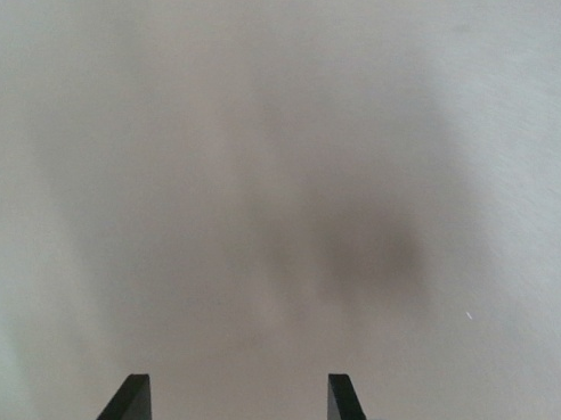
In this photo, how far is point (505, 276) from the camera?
22.6 centimetres

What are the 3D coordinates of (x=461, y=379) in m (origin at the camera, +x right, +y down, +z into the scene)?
(0.098, 0.093, 0.239)

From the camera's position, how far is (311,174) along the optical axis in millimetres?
241

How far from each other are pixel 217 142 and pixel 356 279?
109 millimetres

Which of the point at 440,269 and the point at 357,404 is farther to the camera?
the point at 440,269

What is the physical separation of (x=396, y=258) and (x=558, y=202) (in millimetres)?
81

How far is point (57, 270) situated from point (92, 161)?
83mm

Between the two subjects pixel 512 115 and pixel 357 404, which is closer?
pixel 357 404

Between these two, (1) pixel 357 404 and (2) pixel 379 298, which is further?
(2) pixel 379 298

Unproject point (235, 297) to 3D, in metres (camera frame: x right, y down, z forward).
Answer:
(-0.027, 0.053, 0.264)

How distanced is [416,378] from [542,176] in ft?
0.407

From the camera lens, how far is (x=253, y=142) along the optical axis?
246 mm

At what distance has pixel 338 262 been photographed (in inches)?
9.65

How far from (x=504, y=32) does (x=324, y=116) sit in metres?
0.091

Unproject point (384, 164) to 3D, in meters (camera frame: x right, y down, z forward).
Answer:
(0.054, -0.023, 0.231)

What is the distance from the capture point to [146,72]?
0.256 m

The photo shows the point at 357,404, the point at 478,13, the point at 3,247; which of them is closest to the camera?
the point at 357,404

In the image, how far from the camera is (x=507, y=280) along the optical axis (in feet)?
0.741

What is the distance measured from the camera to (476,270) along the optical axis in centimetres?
22.9

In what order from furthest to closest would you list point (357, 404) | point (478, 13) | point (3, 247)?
1. point (3, 247)
2. point (478, 13)
3. point (357, 404)

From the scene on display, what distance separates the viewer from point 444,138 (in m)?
0.223

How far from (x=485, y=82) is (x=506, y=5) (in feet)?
0.113

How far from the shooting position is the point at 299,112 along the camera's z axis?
0.238 meters
